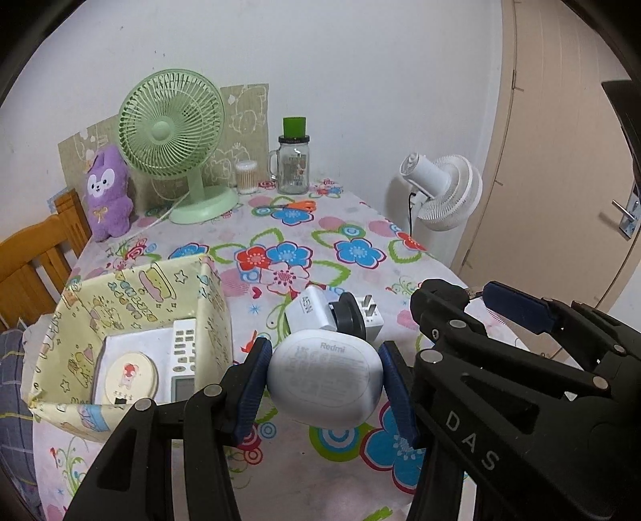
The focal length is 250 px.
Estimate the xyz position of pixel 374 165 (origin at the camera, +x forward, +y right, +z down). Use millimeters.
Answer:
(765, 177, -390)

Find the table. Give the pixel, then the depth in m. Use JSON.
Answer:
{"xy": [321, 473], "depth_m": 0.160}

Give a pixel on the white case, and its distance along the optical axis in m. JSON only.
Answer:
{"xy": [323, 381], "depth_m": 0.095}

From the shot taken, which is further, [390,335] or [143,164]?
[143,164]

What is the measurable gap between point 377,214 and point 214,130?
364 millimetres

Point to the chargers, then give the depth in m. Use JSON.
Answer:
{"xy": [310, 312], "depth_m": 0.245}

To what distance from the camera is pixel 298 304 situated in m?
0.262

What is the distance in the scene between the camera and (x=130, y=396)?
17.0cm

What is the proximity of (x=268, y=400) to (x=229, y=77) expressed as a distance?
662 mm

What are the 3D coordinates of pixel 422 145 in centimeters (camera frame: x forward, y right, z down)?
(77.6, 37.8, -50.9)

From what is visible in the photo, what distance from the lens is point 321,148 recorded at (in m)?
0.653

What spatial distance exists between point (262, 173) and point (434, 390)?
68.1cm

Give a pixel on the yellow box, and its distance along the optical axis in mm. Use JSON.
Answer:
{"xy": [132, 289], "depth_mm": 203}

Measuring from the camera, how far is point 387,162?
0.772 m

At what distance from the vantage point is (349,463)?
6.59 inches

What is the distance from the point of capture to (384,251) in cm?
39.9

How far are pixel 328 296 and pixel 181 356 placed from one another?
7.42 inches

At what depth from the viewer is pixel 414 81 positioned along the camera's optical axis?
58.5 centimetres

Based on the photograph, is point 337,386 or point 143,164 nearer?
point 337,386

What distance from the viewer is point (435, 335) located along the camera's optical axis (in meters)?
0.101

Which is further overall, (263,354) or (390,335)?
(390,335)

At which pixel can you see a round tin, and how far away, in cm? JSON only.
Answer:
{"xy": [128, 377], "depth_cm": 18.6}

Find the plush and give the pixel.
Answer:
(108, 192)
